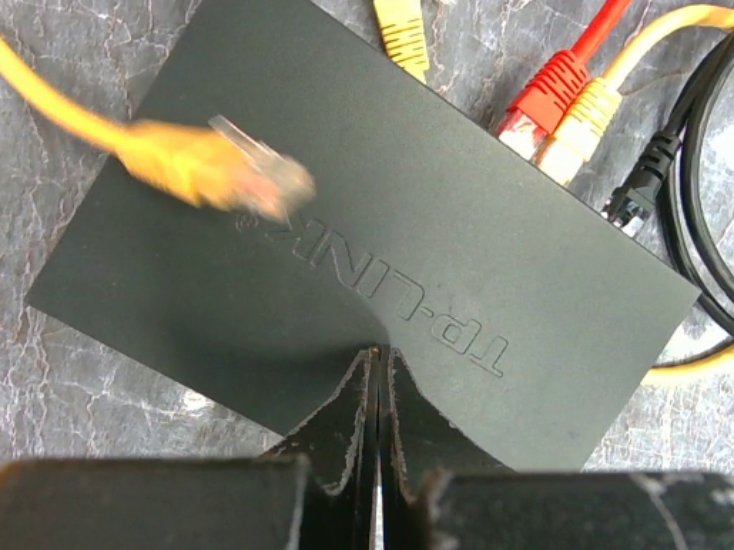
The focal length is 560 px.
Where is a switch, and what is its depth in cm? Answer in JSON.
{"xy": [392, 262], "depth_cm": 14.9}
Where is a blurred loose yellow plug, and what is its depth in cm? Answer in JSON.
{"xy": [214, 170], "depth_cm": 13.4}
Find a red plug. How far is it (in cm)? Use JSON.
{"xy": [546, 91], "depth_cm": 15.6}
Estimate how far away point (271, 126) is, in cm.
13.8
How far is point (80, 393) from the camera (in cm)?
16.3
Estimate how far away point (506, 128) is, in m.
0.156
